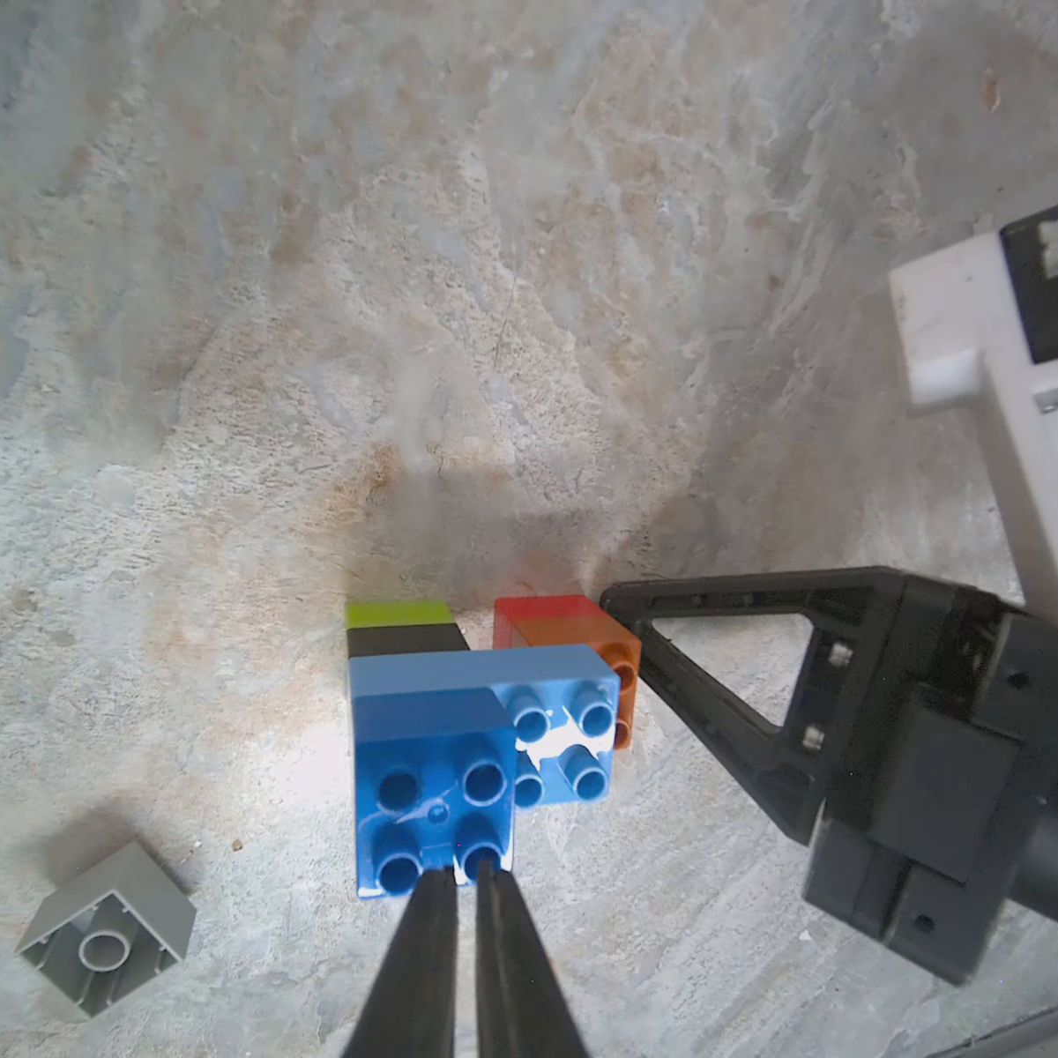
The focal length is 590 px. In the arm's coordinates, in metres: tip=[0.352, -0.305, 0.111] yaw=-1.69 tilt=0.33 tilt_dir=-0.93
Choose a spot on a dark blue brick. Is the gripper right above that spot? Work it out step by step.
Dark blue brick: pixel (434, 787)
Going straight down, the gripper lands at: (443, 808)
Offset right in the picture ~ -0.001 m
Offset up in the picture ~ 0.003 m
Picture right, in the arm's axes = (cos(yaw), sin(yaw)) = (cos(-1.69), sin(-1.69)) = (-0.119, -0.993)
Picture up, in the arm's axes = (-sin(yaw), cos(yaw)) = (0.993, -0.119)
Move = offset right * picture right + offset up * picture up = -0.001 * (-0.119, -0.993) + 0.003 * (0.993, -0.119) = (0.003, 0.001) m
Target = tip + move = (0.352, -0.305) + (0.003, 0.001) = (0.355, -0.304) m
Length of the move = sqrt(0.003**2 + 0.001**2) = 0.003 m
Lined up (within 0.02 m)? 0.003 < 0.02, so yes
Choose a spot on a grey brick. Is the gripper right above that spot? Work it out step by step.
Grey brick: pixel (110, 935)
Going straight down, the gripper lands at: (443, 808)
Offset right in the picture ~ -0.084 m
Offset up in the picture ~ -0.063 m
Picture right, in the arm's axes = (cos(yaw), sin(yaw)) = (cos(-1.69), sin(-1.69)) = (-0.119, -0.993)
Picture up, in the arm's axes = (-sin(yaw), cos(yaw)) = (0.993, -0.119)
Move = offset right * picture right + offset up * picture up = -0.084 * (-0.119, -0.993) + (-0.063) * (0.993, -0.119) = (-0.053, 0.091) m
Target = tip + move = (0.352, -0.305) + (-0.053, 0.091) = (0.299, -0.214) m
Length of the move = sqrt((-0.053)**2 + 0.091**2) = 0.105 m
Lined up (within 0.02 m)? 0.105 >= 0.02, so no
